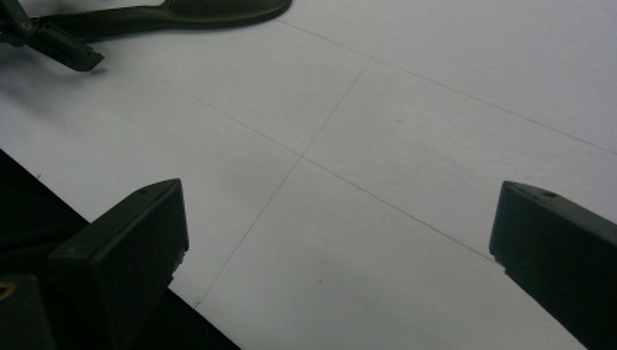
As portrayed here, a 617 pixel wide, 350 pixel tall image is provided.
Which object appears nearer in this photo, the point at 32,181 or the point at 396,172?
the point at 396,172

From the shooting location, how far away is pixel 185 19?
0.257 meters

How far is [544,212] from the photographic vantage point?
0.077 metres

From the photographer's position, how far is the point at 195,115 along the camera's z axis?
22.7 cm

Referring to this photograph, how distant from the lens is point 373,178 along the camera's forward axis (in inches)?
7.62

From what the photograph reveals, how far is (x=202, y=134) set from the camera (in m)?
0.220

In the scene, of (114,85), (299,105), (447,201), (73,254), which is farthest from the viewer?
(114,85)

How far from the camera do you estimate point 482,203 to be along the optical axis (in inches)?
7.10

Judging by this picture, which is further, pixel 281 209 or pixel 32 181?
pixel 32 181

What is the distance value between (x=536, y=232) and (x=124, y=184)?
22.6 centimetres

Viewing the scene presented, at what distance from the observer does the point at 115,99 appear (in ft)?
0.797

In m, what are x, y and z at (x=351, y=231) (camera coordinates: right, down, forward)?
(0.026, 0.032, 0.183)

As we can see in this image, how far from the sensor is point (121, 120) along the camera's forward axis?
0.770ft

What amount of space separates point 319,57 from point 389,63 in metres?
0.051

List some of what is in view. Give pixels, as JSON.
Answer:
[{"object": "brush", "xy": [182, 13]}]

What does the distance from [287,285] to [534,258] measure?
124mm

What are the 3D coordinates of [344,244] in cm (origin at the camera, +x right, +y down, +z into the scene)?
(2.1, 3.9, 18.0)

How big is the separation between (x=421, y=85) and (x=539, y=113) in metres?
0.074
